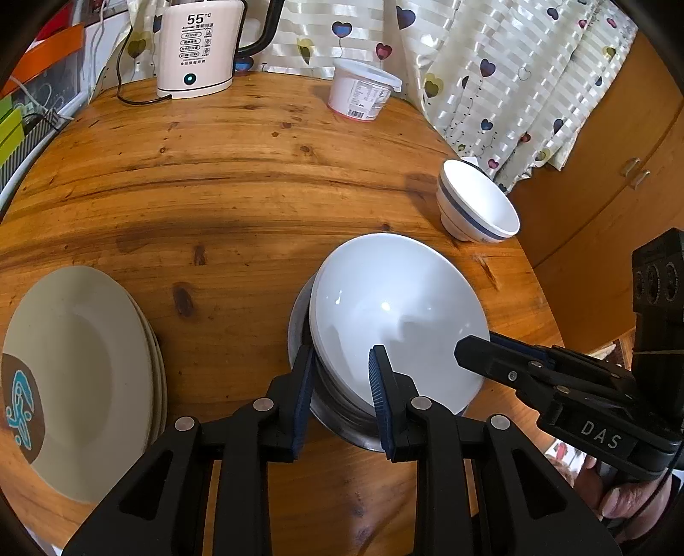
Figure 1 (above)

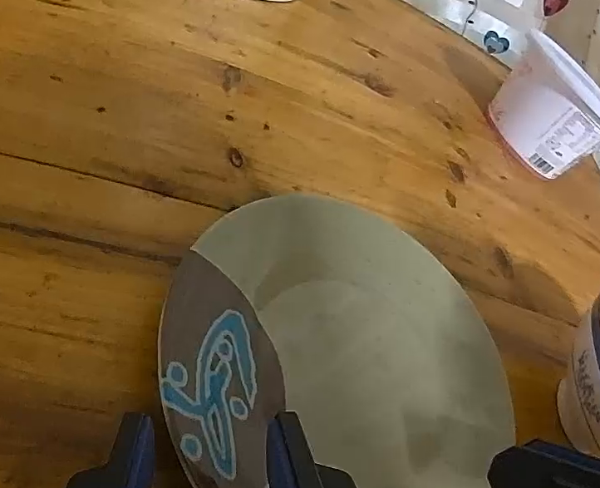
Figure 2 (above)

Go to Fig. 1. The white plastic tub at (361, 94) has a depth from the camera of 13 inches.
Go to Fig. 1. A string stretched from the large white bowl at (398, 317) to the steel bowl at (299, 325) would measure 3 inches.
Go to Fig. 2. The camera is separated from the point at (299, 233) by 8 inches.
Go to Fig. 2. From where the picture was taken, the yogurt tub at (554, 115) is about 14 inches away.
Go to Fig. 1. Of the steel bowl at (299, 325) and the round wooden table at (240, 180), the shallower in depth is the steel bowl.
